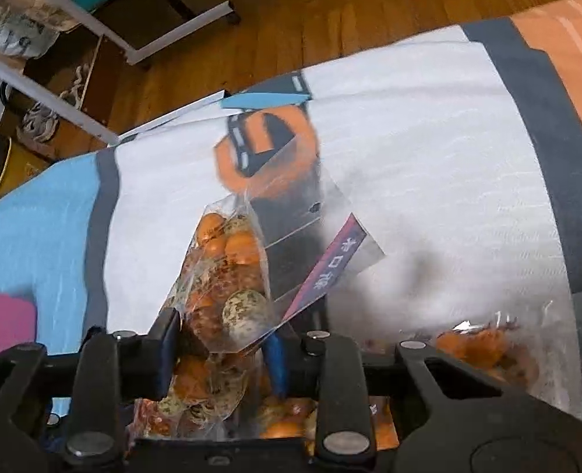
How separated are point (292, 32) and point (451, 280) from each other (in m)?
0.92

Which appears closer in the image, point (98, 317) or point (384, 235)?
point (384, 235)

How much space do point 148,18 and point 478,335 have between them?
146.5 cm

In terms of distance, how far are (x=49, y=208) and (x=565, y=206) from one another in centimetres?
43.8

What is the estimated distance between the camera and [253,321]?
12.2cm

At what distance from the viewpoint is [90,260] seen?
334 mm

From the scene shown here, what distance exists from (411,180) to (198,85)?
971mm

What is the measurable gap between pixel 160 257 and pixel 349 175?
0.14 m

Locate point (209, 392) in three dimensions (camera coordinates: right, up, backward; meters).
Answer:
(-0.022, -0.045, -0.118)

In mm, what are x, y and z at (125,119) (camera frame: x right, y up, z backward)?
(-483, 350, -1185)

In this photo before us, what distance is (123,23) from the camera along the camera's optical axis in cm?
135.2

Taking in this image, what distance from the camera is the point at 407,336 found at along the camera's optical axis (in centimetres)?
19.3

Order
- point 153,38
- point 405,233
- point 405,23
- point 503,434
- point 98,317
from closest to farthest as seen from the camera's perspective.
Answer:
point 503,434 < point 405,233 < point 98,317 < point 405,23 < point 153,38

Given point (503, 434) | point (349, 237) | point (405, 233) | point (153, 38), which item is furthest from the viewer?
point (153, 38)

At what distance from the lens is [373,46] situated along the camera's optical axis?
83.3 centimetres

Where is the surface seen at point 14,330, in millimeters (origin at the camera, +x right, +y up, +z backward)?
(-256, -93, -342)

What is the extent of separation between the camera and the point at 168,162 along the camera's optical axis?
12.68 inches

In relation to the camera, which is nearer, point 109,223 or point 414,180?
point 414,180

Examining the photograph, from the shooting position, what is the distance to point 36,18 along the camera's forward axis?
1178 mm

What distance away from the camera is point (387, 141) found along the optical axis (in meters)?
0.23

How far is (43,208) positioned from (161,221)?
19.9cm

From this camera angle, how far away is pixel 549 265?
165mm
